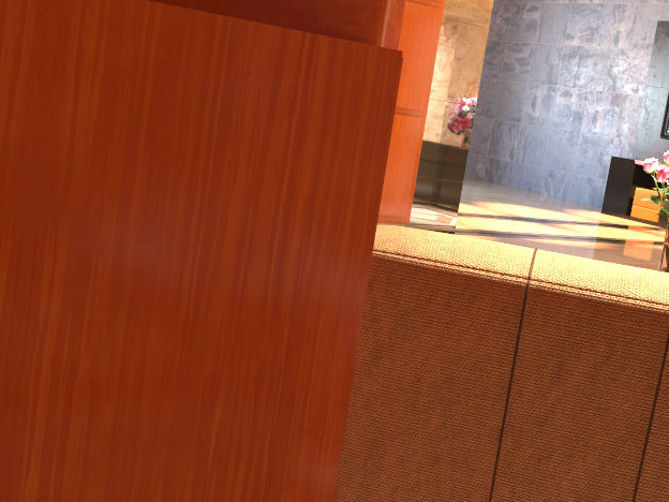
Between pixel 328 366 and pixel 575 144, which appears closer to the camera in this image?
pixel 328 366

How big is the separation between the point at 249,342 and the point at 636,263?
8857mm

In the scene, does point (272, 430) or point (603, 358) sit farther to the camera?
point (603, 358)

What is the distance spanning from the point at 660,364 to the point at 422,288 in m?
0.25

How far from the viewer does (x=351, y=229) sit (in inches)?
18.2

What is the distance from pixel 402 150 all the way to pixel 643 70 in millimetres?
8858

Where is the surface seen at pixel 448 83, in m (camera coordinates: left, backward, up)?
(-0.86, -7.13, 1.27)

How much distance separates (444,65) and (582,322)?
20.7ft

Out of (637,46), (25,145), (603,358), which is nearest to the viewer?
(25,145)

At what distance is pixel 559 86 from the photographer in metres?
15.9

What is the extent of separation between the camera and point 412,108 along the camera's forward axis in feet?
22.8

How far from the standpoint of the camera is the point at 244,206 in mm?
427

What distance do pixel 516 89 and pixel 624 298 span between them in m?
16.3

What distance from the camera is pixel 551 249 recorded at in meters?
8.89

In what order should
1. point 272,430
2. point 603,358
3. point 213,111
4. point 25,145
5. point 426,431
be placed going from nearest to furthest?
1. point 25,145
2. point 213,111
3. point 272,430
4. point 603,358
5. point 426,431

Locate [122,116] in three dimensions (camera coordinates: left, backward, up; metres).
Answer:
(0.09, -0.39, 0.05)

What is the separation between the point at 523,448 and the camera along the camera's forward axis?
101 centimetres

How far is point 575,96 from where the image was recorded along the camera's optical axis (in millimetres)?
15575

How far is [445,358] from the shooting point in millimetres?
1012

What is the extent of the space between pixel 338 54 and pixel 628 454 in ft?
2.28

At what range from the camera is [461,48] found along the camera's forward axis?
7.12 metres

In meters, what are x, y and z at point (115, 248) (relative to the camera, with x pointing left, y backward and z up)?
(0.09, -0.40, 0.00)

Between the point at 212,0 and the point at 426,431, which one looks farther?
the point at 426,431
